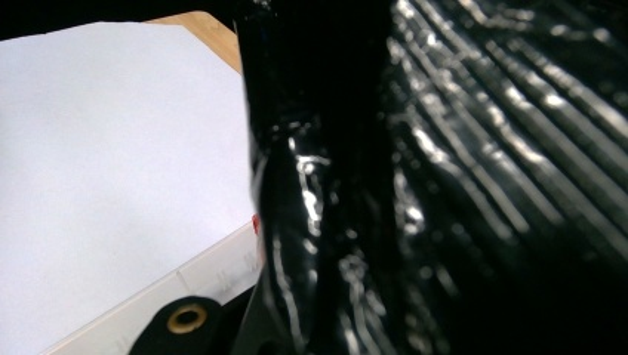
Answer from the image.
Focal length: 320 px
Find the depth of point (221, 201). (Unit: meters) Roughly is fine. 0.32 metres
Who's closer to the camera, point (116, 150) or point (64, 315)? point (64, 315)
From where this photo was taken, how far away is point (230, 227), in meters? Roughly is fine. 0.30 metres
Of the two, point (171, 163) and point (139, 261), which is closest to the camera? point (139, 261)
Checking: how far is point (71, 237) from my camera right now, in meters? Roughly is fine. 0.28 metres
